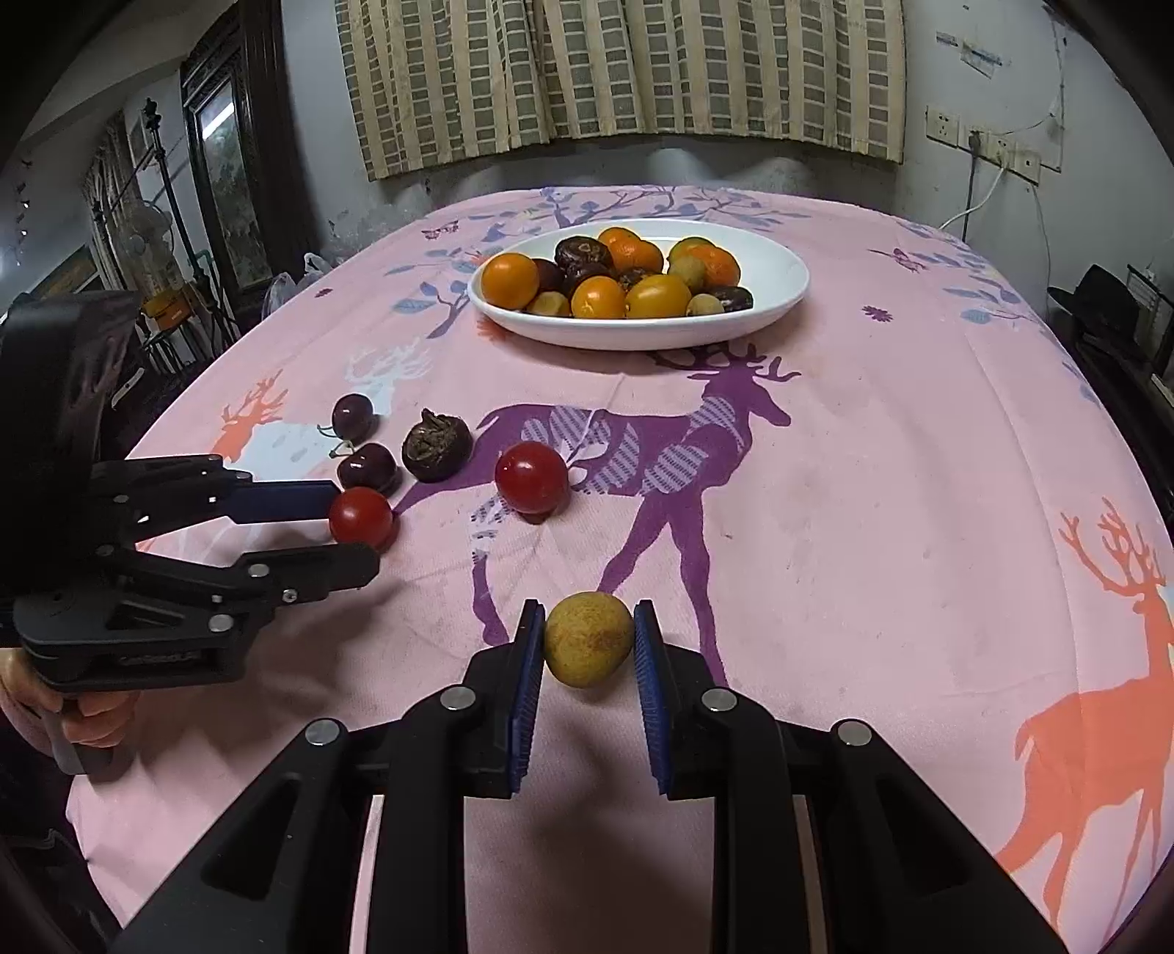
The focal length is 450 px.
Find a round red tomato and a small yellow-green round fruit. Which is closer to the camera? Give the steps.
Round red tomato: at (532, 472), depth ≈ 17.7 cm
Small yellow-green round fruit: at (588, 627), depth ≈ 10.8 cm
Compare the depths: 10.8 < 17.7
Closer: small yellow-green round fruit
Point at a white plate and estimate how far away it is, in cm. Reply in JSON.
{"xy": [776, 276], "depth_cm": 29.5}
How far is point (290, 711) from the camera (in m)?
0.134
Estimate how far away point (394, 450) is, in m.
0.233
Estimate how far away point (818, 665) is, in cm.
12.9
